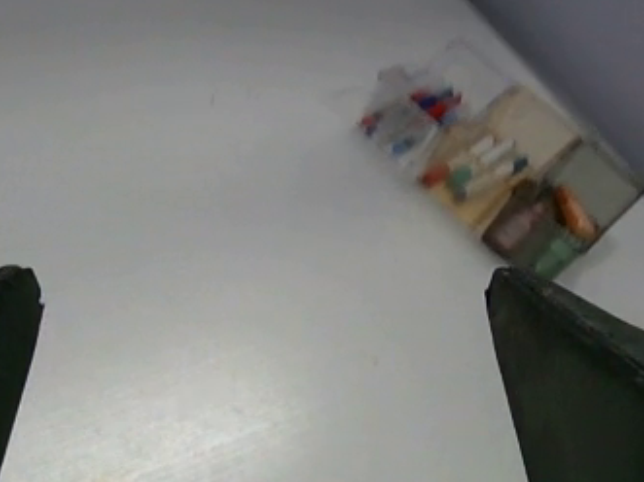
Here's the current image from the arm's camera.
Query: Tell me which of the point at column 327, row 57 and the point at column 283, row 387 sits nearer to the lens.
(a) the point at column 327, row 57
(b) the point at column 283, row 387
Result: b
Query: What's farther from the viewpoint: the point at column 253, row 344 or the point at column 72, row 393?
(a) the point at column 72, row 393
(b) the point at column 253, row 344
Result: b
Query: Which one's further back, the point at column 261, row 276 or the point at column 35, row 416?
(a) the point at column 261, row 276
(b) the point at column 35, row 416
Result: a
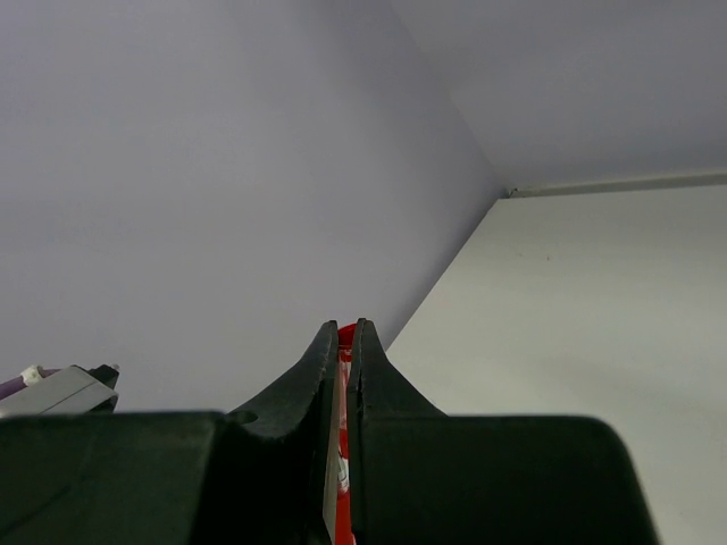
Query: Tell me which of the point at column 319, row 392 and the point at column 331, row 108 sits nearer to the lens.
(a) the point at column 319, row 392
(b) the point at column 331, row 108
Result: a
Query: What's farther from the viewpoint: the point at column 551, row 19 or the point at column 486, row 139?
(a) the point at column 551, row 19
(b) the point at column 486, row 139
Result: b
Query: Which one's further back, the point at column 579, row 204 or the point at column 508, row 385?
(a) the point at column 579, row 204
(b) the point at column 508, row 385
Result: a
